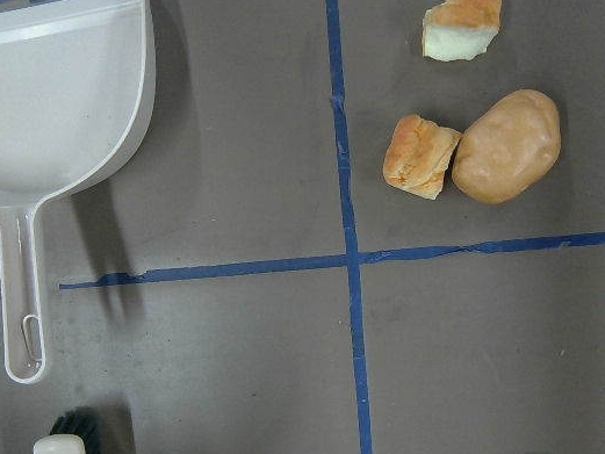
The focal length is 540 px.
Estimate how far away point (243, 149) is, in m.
0.447
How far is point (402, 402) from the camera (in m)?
0.463
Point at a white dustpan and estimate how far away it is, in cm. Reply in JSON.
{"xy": [47, 85], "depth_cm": 44.3}
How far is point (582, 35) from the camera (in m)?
0.436
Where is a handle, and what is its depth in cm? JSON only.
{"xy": [21, 267], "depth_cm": 38.5}
